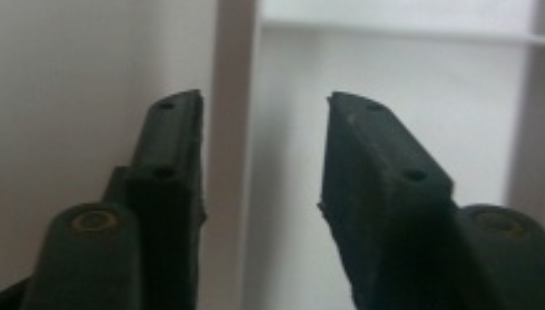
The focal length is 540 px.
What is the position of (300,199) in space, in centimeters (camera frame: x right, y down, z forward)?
(0.9, 1.5, 18.6)

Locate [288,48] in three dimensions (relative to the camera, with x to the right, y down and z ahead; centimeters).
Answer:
(0.5, -3.4, 17.4)

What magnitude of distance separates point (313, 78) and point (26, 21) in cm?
9.1

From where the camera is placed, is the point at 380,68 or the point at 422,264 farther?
the point at 380,68

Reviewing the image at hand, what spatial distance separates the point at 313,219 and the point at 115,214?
122 mm

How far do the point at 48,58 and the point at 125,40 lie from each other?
0.076 ft

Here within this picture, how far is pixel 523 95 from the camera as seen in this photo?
0.620 ft

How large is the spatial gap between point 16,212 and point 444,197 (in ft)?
0.430

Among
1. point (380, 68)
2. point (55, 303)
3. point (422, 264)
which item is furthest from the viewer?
point (380, 68)

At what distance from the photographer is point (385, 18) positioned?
0.177m

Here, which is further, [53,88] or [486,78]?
[486,78]

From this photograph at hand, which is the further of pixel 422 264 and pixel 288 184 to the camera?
pixel 288 184

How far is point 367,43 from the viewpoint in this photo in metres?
0.178

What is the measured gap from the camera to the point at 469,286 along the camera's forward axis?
0.224 feet

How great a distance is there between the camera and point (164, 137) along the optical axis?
8.9 cm

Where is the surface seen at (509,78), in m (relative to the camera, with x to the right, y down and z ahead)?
(0.078, -0.026, 0.187)

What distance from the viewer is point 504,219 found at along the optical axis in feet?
0.253

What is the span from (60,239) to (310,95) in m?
0.122

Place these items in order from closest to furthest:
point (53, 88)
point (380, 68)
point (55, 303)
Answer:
point (55, 303)
point (53, 88)
point (380, 68)

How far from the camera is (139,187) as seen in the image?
0.253ft

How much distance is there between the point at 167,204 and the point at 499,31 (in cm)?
14.6

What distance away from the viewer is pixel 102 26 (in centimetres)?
15.2

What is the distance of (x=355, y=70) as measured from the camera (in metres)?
0.179
